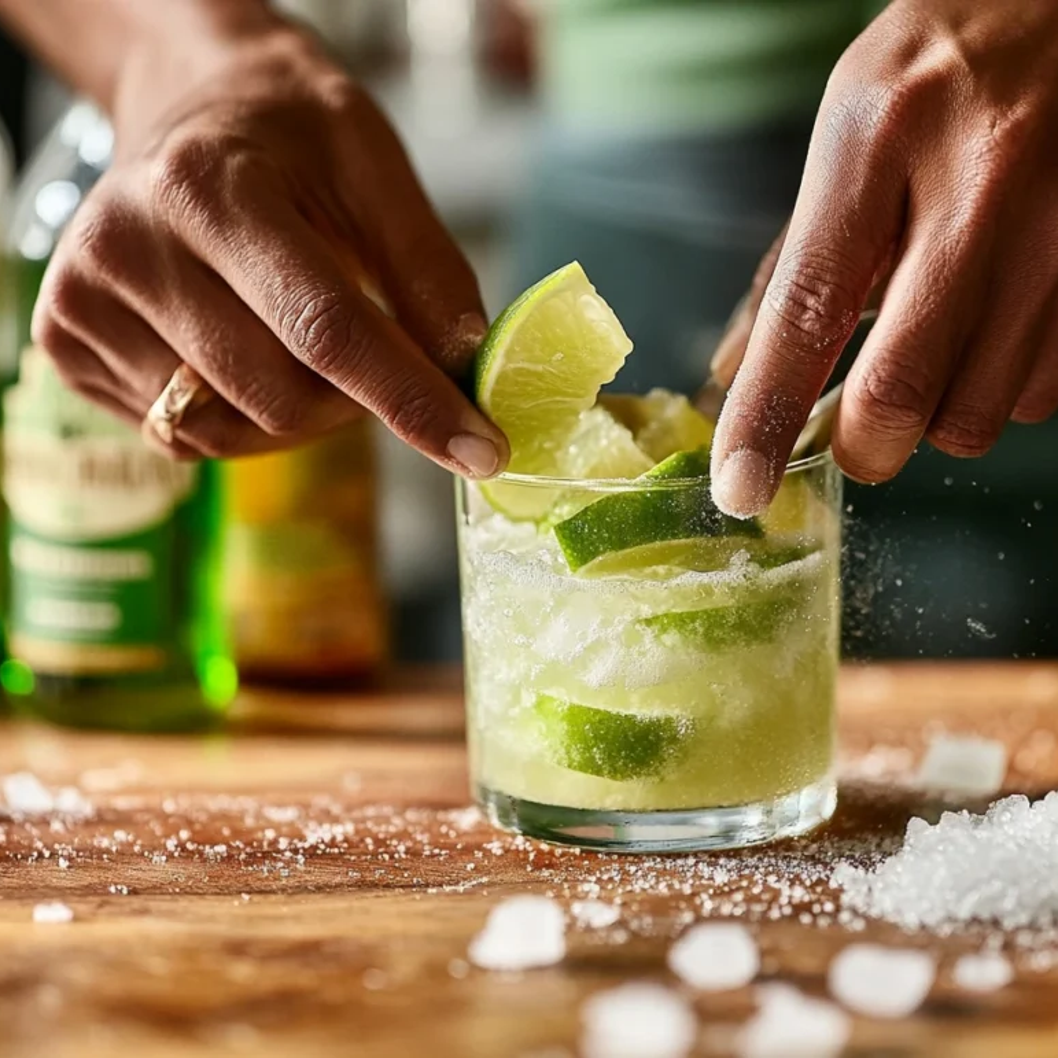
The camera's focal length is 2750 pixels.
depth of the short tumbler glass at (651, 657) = 679 mm
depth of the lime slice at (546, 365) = 694 mm
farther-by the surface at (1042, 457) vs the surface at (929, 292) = 340 mm
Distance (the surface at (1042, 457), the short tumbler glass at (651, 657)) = 360 mm
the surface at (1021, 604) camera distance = 752 mm
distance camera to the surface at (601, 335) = 697 mm
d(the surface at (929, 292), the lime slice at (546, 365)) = 99 mm
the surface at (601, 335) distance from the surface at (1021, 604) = 145 mm
